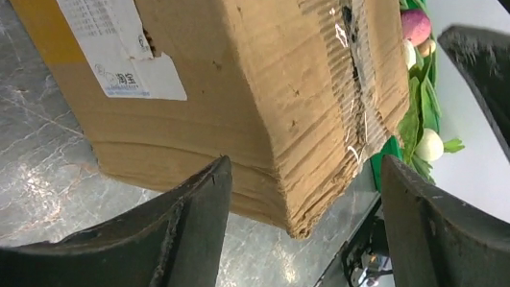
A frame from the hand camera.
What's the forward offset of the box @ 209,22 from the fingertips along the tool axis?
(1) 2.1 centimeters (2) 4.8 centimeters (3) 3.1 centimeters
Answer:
(3)
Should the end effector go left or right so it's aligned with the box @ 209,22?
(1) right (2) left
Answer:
(2)
